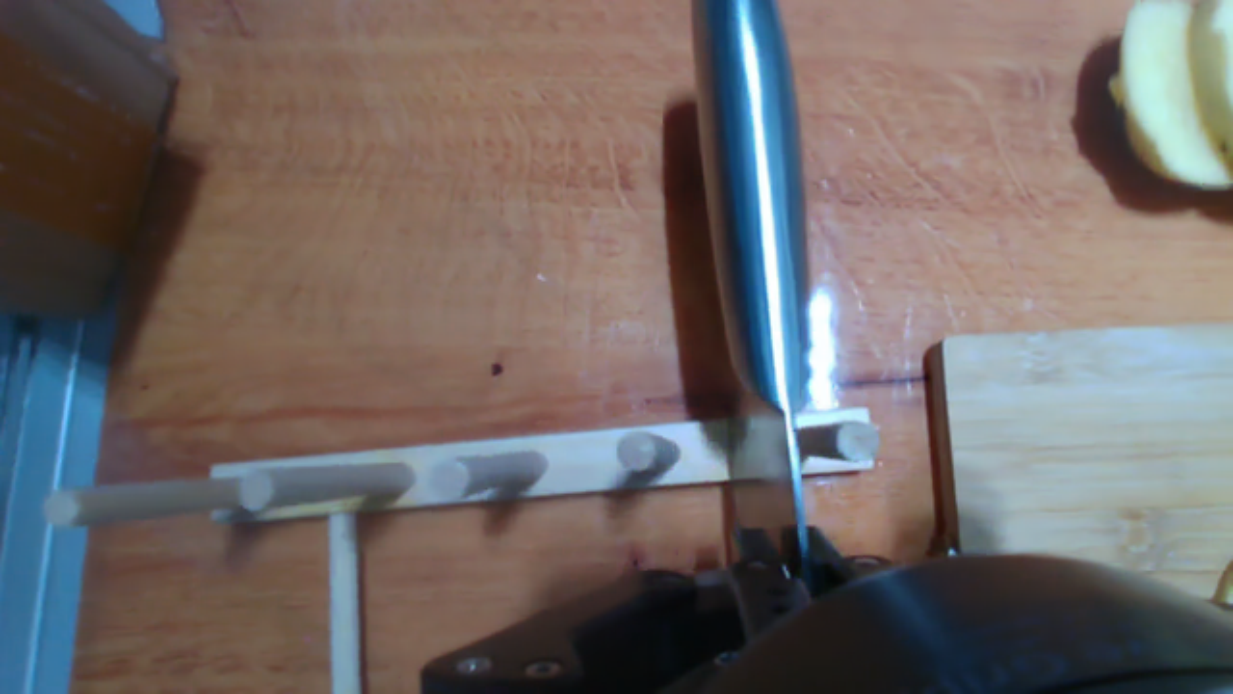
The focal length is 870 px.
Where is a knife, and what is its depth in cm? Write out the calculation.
Pixel: (746, 97)
Endpoints: (719, 276), (805, 269)
Span in the image = sqrt((805 - 719)**2 + (276 - 269)**2) = 86 px
Physical span ~ 2.1 cm
Distance = focal length * physical span / span in the image = 870 * 2.1 / 86 = 21.2 cm
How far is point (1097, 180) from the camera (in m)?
0.29
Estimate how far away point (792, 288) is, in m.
0.21
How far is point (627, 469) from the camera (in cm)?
27.5
